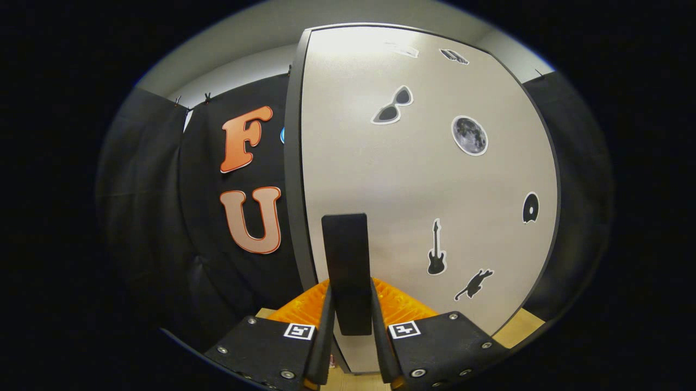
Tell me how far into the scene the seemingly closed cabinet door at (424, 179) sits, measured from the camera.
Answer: About 14.3 centimeters.
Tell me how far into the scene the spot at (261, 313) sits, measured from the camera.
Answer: About 61.0 centimeters.
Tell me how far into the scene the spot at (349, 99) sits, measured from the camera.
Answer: About 14.6 centimeters.
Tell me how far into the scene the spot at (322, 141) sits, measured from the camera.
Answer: About 15.1 centimeters.
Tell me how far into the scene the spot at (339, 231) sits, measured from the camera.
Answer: About 11.4 centimeters.
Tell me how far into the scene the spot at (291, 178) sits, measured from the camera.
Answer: About 15.7 centimeters.
